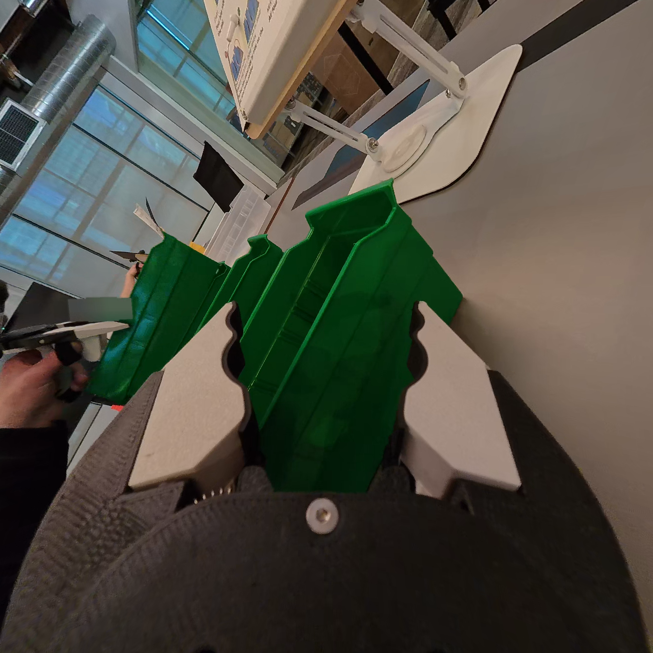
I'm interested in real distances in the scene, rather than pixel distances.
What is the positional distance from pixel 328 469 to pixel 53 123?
17.310 ft

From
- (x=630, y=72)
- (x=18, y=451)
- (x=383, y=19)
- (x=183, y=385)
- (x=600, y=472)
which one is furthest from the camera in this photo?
(x=18, y=451)

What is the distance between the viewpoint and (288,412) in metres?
0.131

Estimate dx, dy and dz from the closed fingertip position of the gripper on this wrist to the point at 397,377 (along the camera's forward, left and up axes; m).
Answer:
(0.011, -0.042, -0.045)

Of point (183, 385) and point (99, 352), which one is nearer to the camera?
point (183, 385)

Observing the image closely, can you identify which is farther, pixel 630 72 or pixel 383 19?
pixel 383 19

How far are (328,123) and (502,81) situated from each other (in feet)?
0.649

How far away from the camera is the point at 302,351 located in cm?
12.9

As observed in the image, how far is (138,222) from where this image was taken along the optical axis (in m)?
4.474

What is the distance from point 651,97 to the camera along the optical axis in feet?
0.517

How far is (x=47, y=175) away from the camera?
387.8cm

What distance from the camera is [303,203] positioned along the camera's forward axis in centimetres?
64.8

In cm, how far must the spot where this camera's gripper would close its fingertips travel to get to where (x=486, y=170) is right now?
19.7

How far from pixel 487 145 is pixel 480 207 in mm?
74

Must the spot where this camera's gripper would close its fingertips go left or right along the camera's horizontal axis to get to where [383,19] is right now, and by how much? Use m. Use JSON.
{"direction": "right", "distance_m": 0.045}

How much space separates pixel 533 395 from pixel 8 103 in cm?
517.9

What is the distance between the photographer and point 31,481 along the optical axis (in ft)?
1.220

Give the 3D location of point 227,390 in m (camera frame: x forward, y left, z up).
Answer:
(0.079, 0.029, -0.019)

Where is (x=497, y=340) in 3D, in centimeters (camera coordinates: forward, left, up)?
(16.6, -10.3, -0.9)

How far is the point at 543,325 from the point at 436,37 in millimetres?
3260

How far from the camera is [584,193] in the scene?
16.3 centimetres

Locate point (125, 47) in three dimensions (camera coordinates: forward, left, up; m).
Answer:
(3.615, 2.655, 3.687)

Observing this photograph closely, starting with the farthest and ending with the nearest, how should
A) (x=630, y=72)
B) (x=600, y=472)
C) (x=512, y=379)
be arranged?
(x=630, y=72) → (x=512, y=379) → (x=600, y=472)

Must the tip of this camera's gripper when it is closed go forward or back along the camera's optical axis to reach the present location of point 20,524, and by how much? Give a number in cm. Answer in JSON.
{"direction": "forward", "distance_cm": 19.8}

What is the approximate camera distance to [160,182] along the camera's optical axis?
179.80 inches

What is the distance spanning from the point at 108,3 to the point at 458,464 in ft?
17.746

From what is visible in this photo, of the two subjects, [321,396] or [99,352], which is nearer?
[321,396]
